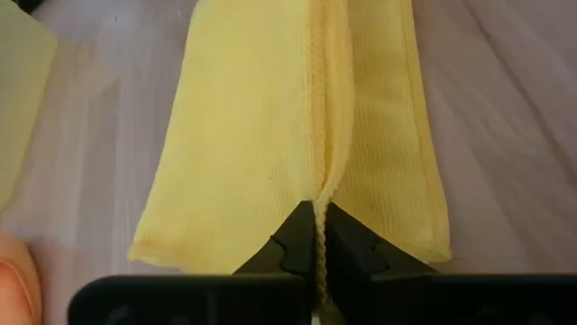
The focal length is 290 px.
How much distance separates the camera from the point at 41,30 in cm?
36.6

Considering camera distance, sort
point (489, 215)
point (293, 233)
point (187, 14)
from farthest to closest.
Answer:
point (187, 14) > point (489, 215) > point (293, 233)

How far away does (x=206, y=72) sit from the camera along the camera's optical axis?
20.1 cm

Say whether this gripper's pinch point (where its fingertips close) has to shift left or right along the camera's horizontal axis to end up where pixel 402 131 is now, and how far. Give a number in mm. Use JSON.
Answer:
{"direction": "right", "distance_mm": 41}

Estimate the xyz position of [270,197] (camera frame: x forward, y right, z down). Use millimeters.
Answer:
(152, -10, 16)

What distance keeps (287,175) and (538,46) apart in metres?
0.12

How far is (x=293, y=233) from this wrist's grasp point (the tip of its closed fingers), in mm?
33

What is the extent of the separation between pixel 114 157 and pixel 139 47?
0.370 feet

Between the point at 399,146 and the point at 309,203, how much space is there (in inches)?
2.20

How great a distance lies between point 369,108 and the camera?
0.458 ft

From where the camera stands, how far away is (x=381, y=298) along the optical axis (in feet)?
0.17

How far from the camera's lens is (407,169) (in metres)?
0.13

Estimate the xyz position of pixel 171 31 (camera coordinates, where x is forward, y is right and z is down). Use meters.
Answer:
(0.260, -0.107, -0.120)

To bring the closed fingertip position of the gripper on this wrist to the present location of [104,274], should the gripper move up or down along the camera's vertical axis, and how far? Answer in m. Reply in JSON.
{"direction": "down", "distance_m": 0.060}

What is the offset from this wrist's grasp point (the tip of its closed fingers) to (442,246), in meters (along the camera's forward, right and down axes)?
(0.005, 0.049, 0.013)

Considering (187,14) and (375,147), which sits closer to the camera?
(375,147)

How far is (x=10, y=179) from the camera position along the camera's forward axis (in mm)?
318

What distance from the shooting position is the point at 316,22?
0.447 ft

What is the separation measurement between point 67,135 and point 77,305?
33.4cm

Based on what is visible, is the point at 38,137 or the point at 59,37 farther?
the point at 59,37

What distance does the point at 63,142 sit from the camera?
29.7 centimetres

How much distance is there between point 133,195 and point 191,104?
0.08 metres

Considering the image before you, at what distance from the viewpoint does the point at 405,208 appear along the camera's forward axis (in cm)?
12.3

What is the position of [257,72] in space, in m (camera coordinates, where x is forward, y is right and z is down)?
(0.181, -0.021, -0.057)

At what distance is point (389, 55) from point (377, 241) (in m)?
0.11

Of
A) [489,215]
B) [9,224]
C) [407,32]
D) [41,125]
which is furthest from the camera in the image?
[41,125]

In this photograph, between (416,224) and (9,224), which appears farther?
(9,224)
